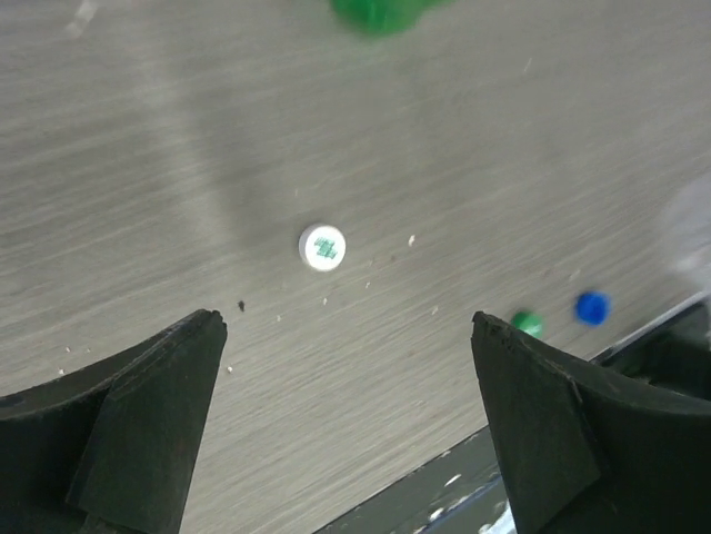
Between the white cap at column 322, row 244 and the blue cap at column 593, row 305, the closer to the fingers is the white cap.
